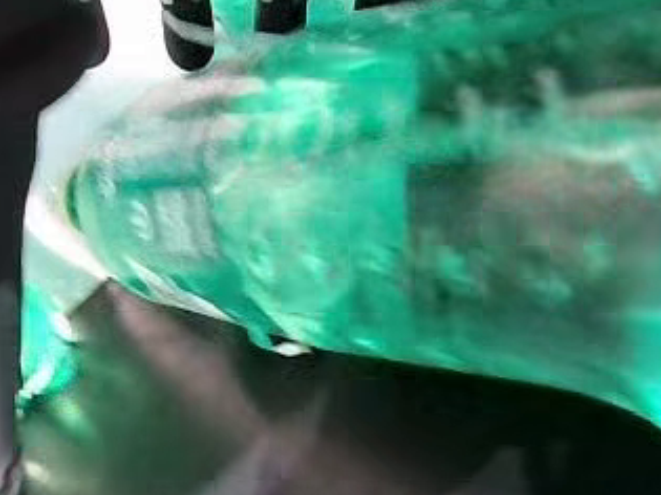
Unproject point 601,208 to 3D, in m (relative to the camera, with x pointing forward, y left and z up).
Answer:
(0.070, -0.025, 0.004)

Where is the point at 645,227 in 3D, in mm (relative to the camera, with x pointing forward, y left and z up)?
(68, -27, 2)

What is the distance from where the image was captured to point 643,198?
0.068m

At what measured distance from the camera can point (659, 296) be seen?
68mm

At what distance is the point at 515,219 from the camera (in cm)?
7.6

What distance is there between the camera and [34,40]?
52 mm

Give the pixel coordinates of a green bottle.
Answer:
[487,221]

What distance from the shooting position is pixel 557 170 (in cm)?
7.2

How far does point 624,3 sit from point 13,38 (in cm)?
6.1

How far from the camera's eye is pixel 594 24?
0.249ft

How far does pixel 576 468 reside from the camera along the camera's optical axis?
103mm

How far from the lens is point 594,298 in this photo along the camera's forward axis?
7.4cm
